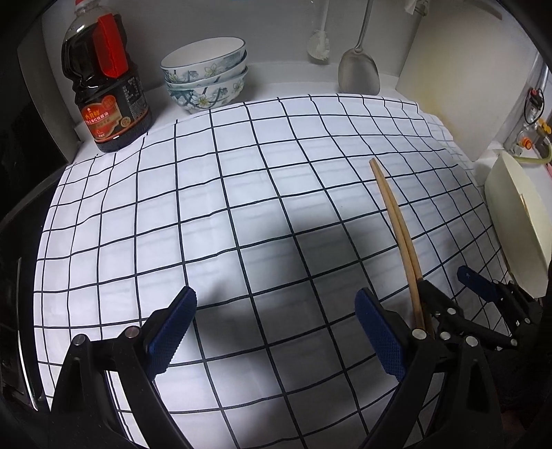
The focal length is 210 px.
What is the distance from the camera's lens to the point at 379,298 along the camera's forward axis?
153 millimetres

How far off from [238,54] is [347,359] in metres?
0.330

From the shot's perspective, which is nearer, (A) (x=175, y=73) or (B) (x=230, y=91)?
(A) (x=175, y=73)

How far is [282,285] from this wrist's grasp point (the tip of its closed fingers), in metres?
0.027

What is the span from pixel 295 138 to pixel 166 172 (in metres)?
0.154

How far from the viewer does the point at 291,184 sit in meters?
0.203

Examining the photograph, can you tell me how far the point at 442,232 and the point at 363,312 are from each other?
0.580ft

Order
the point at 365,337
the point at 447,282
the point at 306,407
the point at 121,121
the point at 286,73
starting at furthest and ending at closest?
the point at 286,73 > the point at 121,121 > the point at 447,282 > the point at 365,337 > the point at 306,407

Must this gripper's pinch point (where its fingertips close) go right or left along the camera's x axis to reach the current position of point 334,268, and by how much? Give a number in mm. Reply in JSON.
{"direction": "right", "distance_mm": 48}

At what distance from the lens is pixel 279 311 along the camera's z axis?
5.74 inches

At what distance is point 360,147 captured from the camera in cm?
24.2

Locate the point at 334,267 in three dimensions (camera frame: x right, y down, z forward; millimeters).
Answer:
(48, 30, 166)

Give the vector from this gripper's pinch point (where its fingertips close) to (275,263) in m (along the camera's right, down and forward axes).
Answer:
(0.000, -0.009, 0.033)

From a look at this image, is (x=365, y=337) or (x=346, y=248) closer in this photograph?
(x=365, y=337)

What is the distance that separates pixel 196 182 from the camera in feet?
0.650

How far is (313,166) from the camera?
218mm

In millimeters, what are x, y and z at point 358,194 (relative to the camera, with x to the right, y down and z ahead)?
(85, -36, 203)

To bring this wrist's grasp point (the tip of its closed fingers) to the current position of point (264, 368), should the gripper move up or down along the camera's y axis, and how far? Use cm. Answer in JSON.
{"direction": "down", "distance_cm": 6.1}

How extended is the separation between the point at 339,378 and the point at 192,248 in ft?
0.507

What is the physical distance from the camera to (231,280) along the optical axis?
0.508 feet

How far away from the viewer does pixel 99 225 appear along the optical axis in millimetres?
166

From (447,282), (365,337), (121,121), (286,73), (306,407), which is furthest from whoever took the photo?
(286,73)

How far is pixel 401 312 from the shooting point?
0.147 meters

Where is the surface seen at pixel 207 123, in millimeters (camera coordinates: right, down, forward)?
(-84, -131, 227)

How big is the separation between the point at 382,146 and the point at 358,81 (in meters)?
0.139

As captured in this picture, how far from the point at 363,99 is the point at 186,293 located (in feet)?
1.165

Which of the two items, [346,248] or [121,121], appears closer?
[346,248]
